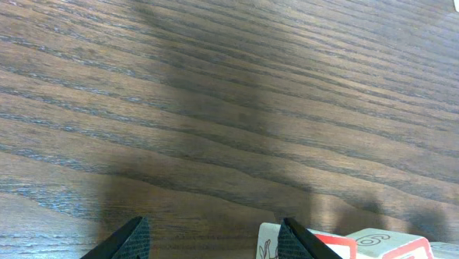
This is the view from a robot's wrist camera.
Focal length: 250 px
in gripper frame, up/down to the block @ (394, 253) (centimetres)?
Down: 1.8 cm
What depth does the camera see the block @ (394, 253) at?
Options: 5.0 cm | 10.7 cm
10.7 cm
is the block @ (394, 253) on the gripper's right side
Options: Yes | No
Yes
